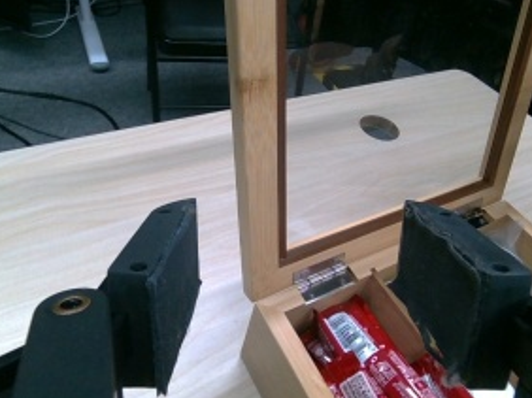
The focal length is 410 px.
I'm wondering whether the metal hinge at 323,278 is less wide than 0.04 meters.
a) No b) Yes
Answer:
b
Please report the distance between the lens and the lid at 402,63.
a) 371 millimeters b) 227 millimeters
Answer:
b
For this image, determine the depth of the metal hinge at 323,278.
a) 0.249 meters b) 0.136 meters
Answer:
a
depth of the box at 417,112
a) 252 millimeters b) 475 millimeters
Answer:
a
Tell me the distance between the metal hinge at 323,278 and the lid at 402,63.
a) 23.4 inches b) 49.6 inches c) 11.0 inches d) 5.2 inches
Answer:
d
